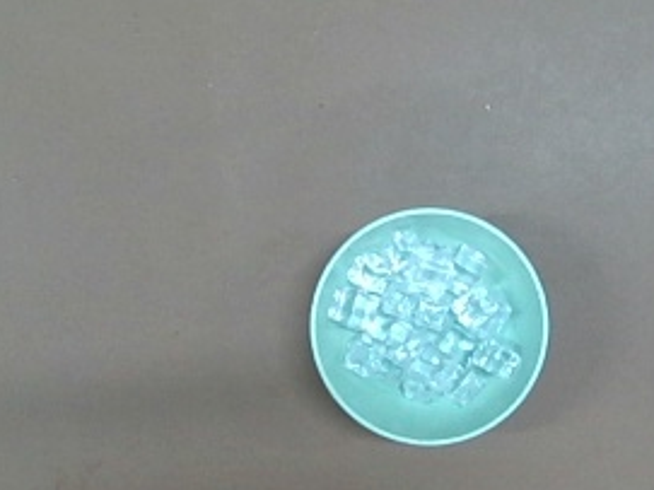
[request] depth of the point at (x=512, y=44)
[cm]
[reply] 56.7 centimetres from the camera.
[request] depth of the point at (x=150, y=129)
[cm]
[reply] 59.4 centimetres from the camera.
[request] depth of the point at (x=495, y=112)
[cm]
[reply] 56.8 centimetres from the camera.
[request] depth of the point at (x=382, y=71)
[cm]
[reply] 57.6 centimetres from the camera.
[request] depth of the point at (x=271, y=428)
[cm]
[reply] 58.8 centimetres from the camera.
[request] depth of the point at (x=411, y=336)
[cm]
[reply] 55.3 centimetres from the camera.
